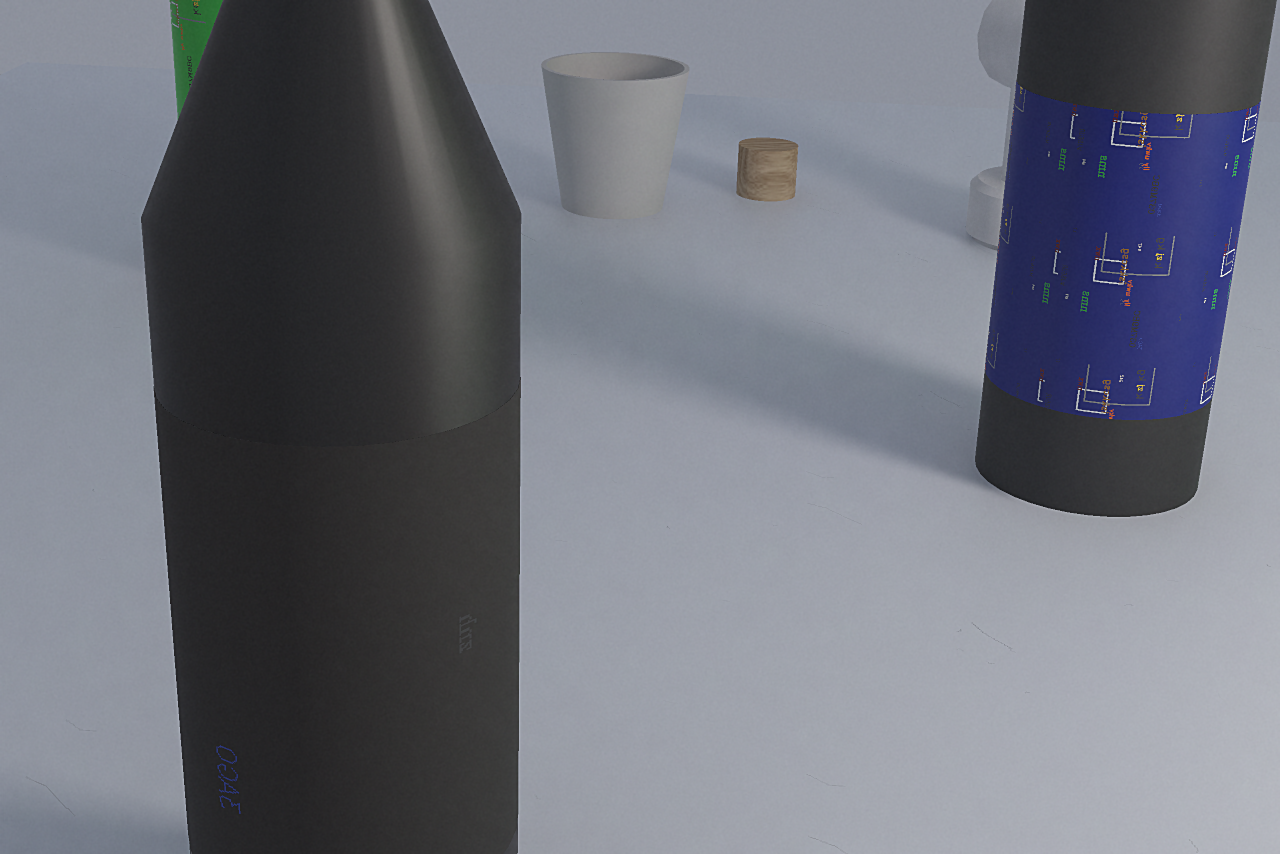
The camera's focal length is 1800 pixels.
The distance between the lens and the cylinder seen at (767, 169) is 1089 mm.
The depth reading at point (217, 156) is 335 mm.
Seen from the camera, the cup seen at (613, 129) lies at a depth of 1020 mm.
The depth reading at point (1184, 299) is 655 mm.
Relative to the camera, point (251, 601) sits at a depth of 359 mm.
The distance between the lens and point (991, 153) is 1231 mm.
